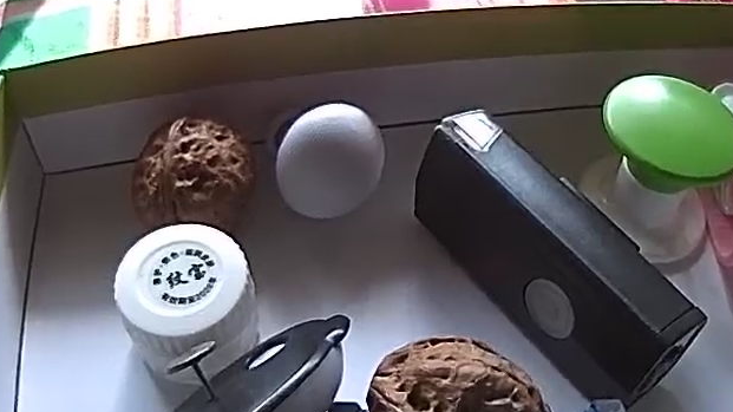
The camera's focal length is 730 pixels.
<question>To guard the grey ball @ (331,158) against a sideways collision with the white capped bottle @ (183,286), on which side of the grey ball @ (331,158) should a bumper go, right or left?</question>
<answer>left</answer>
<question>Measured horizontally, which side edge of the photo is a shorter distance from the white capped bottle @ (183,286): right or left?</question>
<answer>left</answer>
